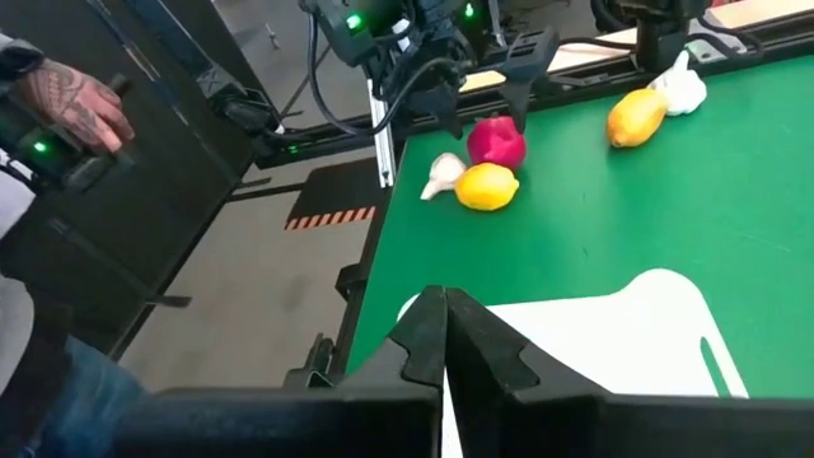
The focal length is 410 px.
Q: Camera's-eye view: which sideways move, left or right, would carry the gripper clear of the lemon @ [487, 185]?
1. right
2. left
A: 2
Q: Going to the lemon and then back again, does the gripper move rightward first, in the camera's view?
1. yes
2. no
A: 1
